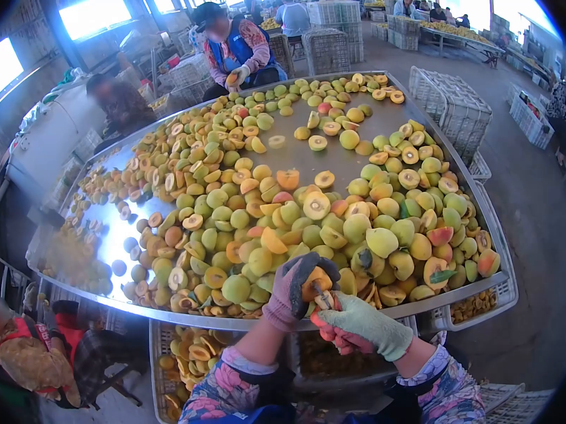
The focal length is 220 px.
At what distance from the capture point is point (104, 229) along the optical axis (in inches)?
30.95

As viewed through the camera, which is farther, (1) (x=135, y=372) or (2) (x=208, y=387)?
(1) (x=135, y=372)

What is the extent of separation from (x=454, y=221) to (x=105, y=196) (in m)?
1.499

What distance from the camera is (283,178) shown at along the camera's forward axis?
598 millimetres

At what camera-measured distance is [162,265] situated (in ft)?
1.745

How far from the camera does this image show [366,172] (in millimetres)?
571

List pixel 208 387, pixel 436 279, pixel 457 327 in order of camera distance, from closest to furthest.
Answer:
pixel 208 387, pixel 436 279, pixel 457 327

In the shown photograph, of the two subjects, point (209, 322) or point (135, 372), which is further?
point (135, 372)

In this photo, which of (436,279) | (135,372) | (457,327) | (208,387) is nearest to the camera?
(208,387)

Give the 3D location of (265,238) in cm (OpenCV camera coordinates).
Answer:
(-3.6, 5.4, 44.3)

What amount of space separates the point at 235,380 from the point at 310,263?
0.231 m

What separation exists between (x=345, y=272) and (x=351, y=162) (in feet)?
1.259

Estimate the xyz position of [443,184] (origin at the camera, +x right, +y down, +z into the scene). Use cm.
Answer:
(44.9, -7.5, 47.9)

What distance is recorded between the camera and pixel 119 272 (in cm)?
60.1

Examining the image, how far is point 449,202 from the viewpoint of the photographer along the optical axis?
422mm

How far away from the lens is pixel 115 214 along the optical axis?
0.844 metres

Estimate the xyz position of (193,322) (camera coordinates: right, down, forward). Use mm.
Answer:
(-201, 250, 414)

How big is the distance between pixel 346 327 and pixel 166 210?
73.2 cm

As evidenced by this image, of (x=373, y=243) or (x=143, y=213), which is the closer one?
(x=373, y=243)

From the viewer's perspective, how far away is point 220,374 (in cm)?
27.0

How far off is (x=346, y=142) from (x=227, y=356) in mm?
653

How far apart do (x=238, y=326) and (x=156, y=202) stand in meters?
0.624

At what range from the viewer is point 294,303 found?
0.298 meters
